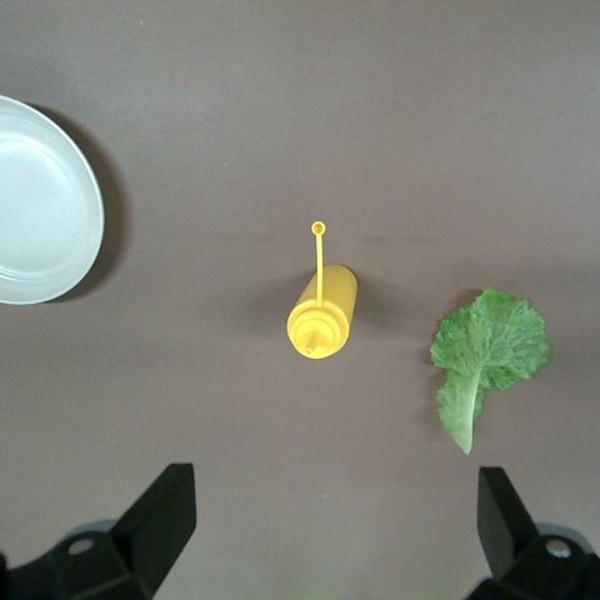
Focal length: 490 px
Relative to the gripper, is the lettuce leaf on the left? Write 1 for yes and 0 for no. 0
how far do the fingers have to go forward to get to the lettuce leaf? Approx. 0.335 meters.
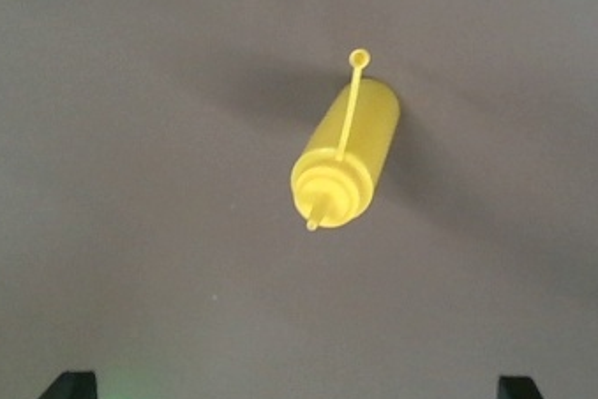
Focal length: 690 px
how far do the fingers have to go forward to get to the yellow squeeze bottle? Approx. 0.214 meters.
